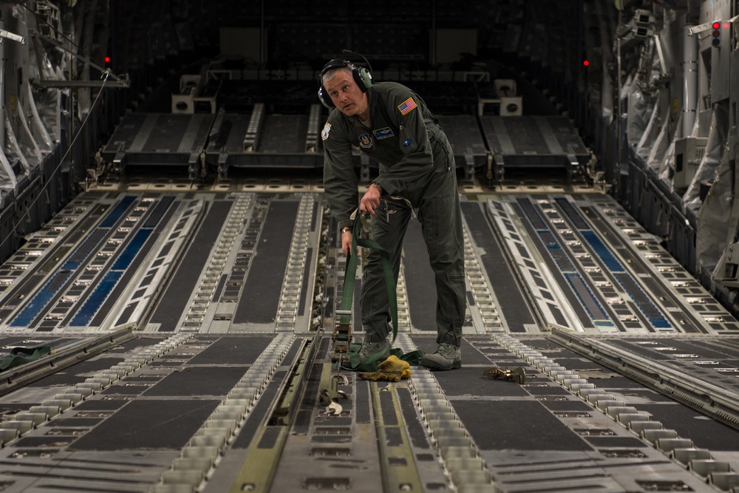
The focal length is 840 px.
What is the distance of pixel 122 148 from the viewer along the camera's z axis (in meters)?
11.9

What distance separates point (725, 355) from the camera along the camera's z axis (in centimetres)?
543

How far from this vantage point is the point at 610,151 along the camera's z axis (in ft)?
38.9

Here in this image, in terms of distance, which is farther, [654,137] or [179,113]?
[179,113]

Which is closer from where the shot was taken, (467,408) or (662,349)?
(467,408)

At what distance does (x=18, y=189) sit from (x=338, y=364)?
655 centimetres

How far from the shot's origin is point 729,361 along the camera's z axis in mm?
5039

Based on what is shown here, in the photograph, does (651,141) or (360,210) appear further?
(651,141)

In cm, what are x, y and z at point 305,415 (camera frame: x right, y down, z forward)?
(-22, 59, 293)

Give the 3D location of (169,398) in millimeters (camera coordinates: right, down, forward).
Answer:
(-777, 592, 3246)

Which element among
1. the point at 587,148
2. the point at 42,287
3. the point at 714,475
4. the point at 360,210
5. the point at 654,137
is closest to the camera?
the point at 714,475

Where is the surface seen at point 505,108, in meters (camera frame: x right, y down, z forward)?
(2.25, -2.29, 13.84)

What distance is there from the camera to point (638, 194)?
10.6 metres

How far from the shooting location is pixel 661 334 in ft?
23.0

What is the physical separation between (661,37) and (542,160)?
2.51m

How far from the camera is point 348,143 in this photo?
162 inches

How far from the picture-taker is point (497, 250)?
30.1 ft

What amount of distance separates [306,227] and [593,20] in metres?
6.33

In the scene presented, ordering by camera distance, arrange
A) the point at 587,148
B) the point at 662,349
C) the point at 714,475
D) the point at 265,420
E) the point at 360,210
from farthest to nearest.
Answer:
the point at 587,148, the point at 662,349, the point at 360,210, the point at 265,420, the point at 714,475

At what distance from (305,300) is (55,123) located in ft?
16.6

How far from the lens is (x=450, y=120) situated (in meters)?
13.2

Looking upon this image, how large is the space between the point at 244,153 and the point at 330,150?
25.7 ft

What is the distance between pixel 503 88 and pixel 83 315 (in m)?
9.30
